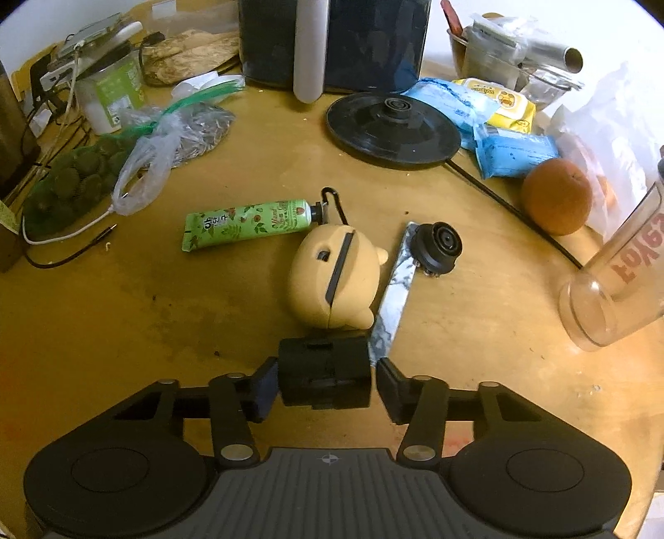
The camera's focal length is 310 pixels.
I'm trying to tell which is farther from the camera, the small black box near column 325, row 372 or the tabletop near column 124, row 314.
The tabletop.
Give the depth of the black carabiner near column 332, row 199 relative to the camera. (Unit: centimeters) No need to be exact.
Roughly 25 cm.
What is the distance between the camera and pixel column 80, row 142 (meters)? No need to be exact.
Roughly 0.32 m.
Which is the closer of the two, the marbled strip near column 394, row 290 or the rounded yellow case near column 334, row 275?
The rounded yellow case.
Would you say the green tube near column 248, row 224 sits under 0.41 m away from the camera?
Yes.
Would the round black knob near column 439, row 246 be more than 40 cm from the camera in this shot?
No.
